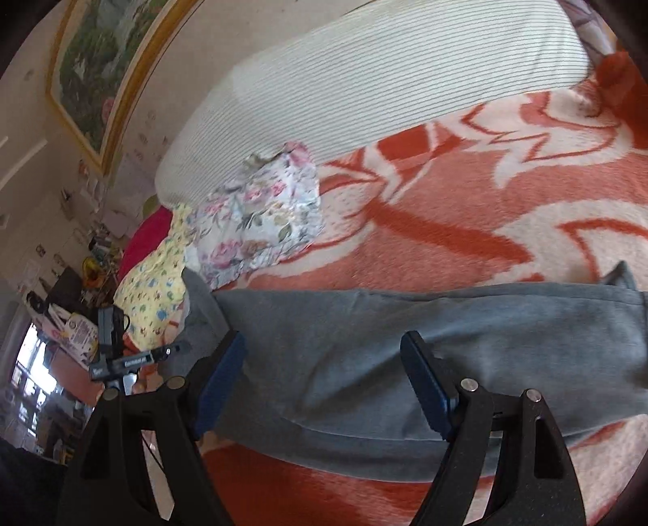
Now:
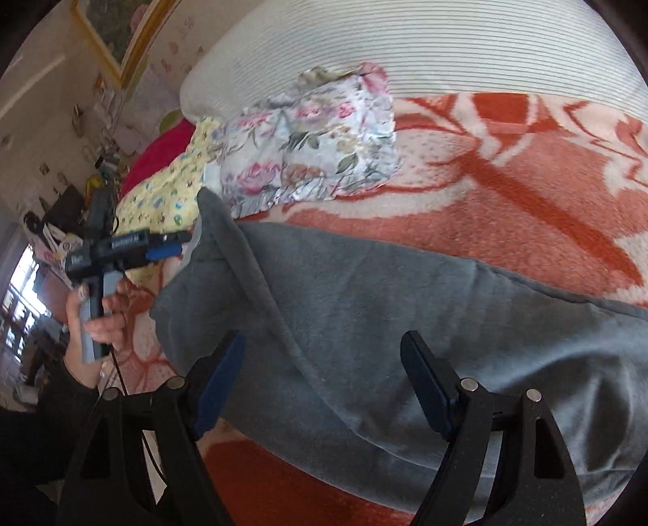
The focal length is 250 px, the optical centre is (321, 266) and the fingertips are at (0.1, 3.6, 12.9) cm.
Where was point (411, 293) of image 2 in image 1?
[313, 322]
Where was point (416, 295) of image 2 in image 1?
[315, 322]
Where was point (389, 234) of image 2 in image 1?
[312, 283]
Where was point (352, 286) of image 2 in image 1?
[280, 326]
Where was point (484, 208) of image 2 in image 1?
[377, 245]
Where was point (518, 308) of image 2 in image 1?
[379, 316]
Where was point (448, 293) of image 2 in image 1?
[335, 316]
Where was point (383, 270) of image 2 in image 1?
[300, 309]
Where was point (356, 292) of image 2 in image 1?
[283, 328]
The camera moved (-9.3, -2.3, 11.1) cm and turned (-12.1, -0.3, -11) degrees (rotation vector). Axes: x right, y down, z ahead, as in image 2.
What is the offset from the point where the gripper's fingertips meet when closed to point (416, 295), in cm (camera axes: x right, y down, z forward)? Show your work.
Same point in image 1: (315, 322)
Lens distortion: small
Corrected for the turn = (315, 322) rotated by (12.1, 0.3, 11) degrees = (311, 267)
Shift in x = 311 − 416 = -105 px
Pixels from centre = 311 − 321 = -10 px
Depth = (focal length × move right − pixels from centre × move ahead) ÷ shift = (250 × (-9.3) − (-10) × 11.1) ÷ (-105) = (-2325 − (-111)) ÷ (-105) = -2214 ÷ (-105) = 21.1 cm
Right of the camera ≈ 8.4 cm
Down from the camera ≈ 2.5 cm
Offset = (right, down, depth) − fingertips = (8.4, 2.5, 21.1) − (0.1, 3.6, 12.9) = (8.3, -1.1, 8.2) cm
Between the fingers? no
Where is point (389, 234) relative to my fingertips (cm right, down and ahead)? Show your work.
Same point in image 1: (312, 283)
Lens distortion: small
Corrected for the turn = (312, 283) rotated by (12.1, 0.3, 11) degrees = (315, 228)
Shift in x = 315 − 389 = -74 px
Pixels from centre = 315 − 321 = -6 px
Depth = (focal length × move right − pixels from centre × move ahead) ÷ shift = (250 × (-9.3) − (-6) × 11.1) ÷ (-74) = (-2325 − (-66.6)) ÷ (-74) = -2258.4 ÷ (-74) = 30.5 cm
Right of the camera ≈ 8.6 cm
Down from the camera ≈ -4.0 cm
Offset = (right, down, depth) − fingertips = (8.6, -4.0, 30.5) − (0.1, 3.6, 12.9) = (8.5, -7.6, 17.6) cm
Between the fingers? no
